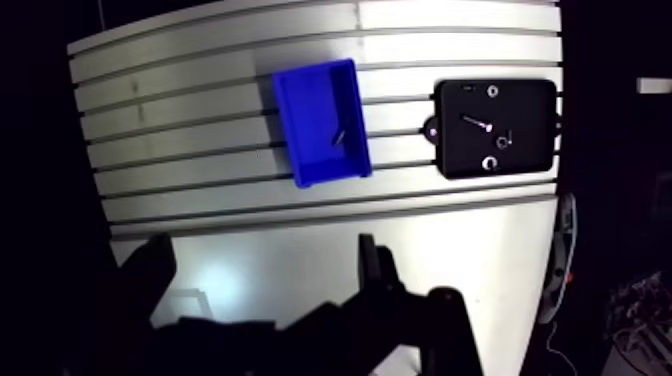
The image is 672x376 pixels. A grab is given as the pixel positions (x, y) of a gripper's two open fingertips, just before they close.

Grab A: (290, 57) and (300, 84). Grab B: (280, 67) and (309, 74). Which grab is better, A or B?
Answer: A

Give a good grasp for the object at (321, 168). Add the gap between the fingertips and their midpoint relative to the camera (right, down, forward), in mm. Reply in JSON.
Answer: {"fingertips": [[341, 128], [374, 114]], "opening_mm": 48, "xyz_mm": [35, -102, 504]}

